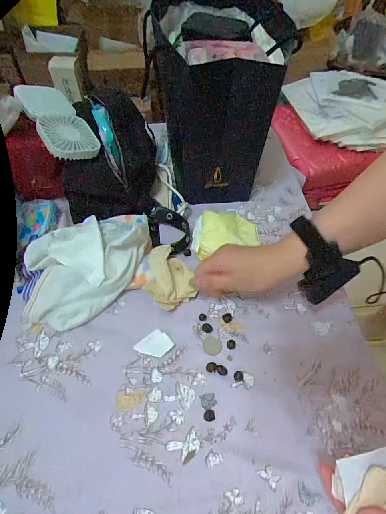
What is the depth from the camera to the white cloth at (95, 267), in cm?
41.4
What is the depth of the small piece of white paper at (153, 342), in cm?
38.3
